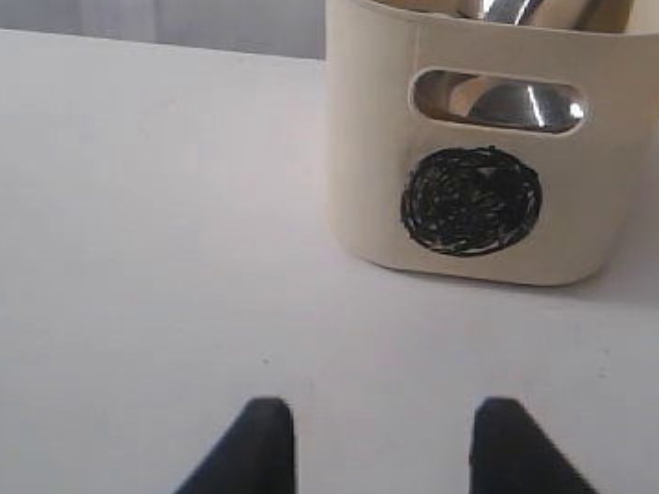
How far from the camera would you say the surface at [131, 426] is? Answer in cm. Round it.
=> about 37 centimeters
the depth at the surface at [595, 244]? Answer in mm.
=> about 456 millimeters
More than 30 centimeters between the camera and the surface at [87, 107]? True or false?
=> true
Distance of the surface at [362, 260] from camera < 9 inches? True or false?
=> false
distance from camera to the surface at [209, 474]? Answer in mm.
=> about 97 millimeters
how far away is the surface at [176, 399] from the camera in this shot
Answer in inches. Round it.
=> about 15 inches
